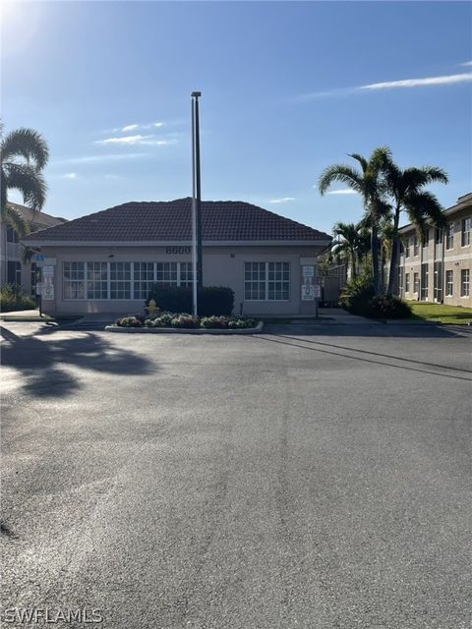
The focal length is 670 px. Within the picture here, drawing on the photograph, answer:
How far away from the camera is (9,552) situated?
172 inches

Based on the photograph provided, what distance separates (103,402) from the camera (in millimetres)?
9586

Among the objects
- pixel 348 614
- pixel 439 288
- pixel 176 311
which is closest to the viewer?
pixel 348 614

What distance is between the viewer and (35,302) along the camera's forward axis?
1486 inches

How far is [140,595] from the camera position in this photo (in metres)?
3.80

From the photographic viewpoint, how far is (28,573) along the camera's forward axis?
13.3ft

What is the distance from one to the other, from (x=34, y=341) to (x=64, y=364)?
16.8 ft

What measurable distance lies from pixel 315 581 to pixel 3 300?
33.6 metres

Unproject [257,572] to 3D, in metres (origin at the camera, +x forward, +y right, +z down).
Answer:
(4.09, 0.13, 1.57)

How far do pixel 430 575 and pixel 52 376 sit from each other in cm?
904

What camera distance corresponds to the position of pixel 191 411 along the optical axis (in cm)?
900

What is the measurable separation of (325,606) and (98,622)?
4.00 ft

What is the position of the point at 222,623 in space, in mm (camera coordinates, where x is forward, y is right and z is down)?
(3504, -69, 1617)

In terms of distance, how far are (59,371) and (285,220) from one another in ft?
66.4

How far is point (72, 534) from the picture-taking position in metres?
4.69

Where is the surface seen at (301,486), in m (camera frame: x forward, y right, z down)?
(5.77, 0.56, 1.48)

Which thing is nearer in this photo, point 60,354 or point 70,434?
point 70,434

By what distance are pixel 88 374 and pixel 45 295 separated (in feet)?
61.6

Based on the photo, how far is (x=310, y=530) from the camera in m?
4.78

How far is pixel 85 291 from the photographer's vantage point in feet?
101

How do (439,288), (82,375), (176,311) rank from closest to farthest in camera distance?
1. (82,375)
2. (176,311)
3. (439,288)

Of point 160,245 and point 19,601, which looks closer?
point 19,601

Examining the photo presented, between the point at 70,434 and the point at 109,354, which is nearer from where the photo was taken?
the point at 70,434
